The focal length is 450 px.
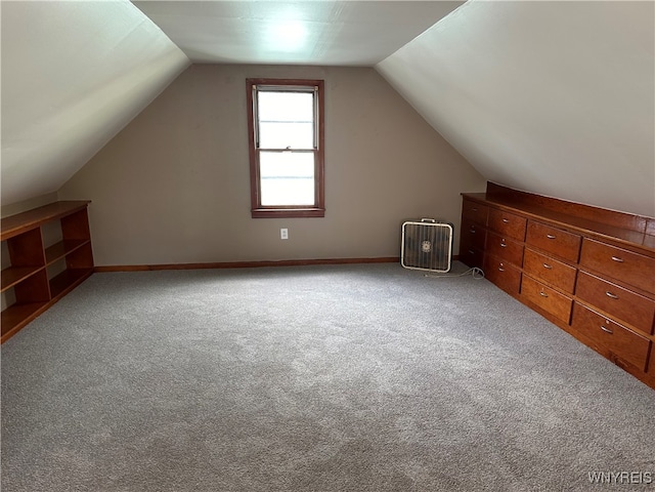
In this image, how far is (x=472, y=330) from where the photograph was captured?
3.14m

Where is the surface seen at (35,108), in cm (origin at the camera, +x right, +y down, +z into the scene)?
(-154, -73, 238)

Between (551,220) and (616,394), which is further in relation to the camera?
(551,220)

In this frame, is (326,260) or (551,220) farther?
(326,260)

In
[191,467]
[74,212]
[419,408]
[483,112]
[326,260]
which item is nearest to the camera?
[191,467]

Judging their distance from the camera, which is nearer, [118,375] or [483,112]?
[118,375]

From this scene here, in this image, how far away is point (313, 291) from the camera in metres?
3.91

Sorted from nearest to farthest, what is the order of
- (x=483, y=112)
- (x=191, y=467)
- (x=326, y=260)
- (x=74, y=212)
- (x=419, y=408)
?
(x=191, y=467) < (x=419, y=408) < (x=483, y=112) < (x=74, y=212) < (x=326, y=260)

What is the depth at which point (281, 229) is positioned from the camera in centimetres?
459

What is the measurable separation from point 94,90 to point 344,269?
8.83 feet

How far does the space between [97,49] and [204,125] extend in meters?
1.97

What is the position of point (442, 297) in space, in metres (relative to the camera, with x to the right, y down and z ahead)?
(0.96, 0.43, 3.77)

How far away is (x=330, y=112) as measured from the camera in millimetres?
4402

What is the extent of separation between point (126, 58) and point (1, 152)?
2.90 ft

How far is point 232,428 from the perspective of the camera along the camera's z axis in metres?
2.09

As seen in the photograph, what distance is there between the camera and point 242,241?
4.59 m

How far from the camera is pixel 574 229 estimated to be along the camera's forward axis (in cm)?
301

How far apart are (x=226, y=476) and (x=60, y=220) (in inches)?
135

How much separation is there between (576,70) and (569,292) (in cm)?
158

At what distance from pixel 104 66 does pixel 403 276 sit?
2985 mm

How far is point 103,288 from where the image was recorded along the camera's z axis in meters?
4.00

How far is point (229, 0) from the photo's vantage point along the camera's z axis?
7.44 feet

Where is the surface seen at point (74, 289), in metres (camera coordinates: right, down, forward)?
(-2.22, 0.38, 3.95)
